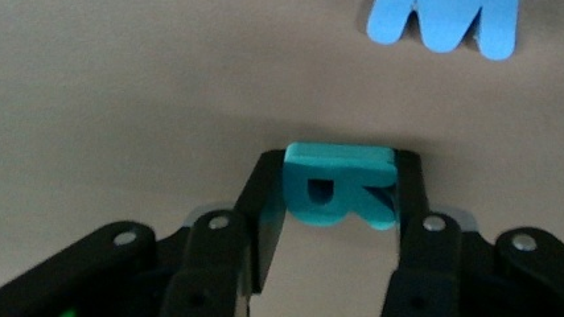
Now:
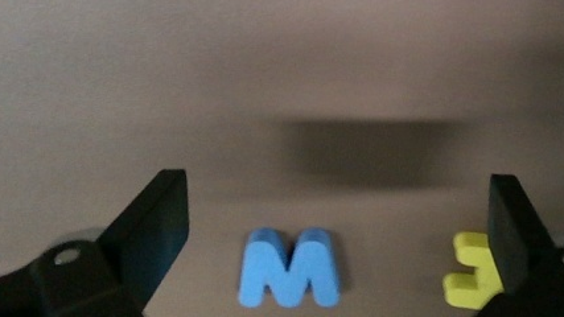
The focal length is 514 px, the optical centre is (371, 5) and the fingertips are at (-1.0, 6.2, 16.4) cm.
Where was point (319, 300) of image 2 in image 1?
[486, 47]
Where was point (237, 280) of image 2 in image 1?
out of view
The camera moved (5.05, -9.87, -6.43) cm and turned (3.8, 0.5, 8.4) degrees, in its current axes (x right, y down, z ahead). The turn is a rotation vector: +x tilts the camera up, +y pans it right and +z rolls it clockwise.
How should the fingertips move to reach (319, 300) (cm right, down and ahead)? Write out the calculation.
Same point in image 1: (486, 47)
Lens distortion: small
Without the rotation = (486, 47) rotated by (-3.8, -0.5, -8.4) degrees = (489, 64)
Disparity in y = 64 - 300 = -236 px
Pixels from centre = 64 - 5 = 59 px
Depth = (focal length × move down - pixels from centre × move ahead) / disparity = (514 × (-9.87) - 59 × (-6.43)) / (-236) = (-5073.18 - (-379.37)) / (-236) = -4693.81 / (-236) = 19.9 cm
Right of the camera = (x - centre x) × depth / focal length = (319 - 371) × 19.9 / 514 = -2.0 cm
Down from the camera = (y - centre y) × depth / focal length = (300 - 5) × 19.9 / 514 = 11.4 cm
From the fingertips = (right, down, depth) - fingertips = (-2.0, 11.4, 19.9) - (-1.0, 6.2, 16.4) = (-1.0, 5.2, 3.5) cm
Would the fingertips close on that exact spot? no
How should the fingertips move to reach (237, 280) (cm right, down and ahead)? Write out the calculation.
Same point in image 1: out of view, so can't triangulate
Depth by eye ≈ 20.3 cm
Right of the camera ≈ -5.4 cm
Down from the camera ≈ 11.0 cm
From the fingertips = (right, down, depth) - fingertips = (-5.4, 11.0, 20.3) - (-1.0, 6.2, 16.4) = (-4.4, 4.8, 3.9) cm
Would the fingertips close on that exact spot? no
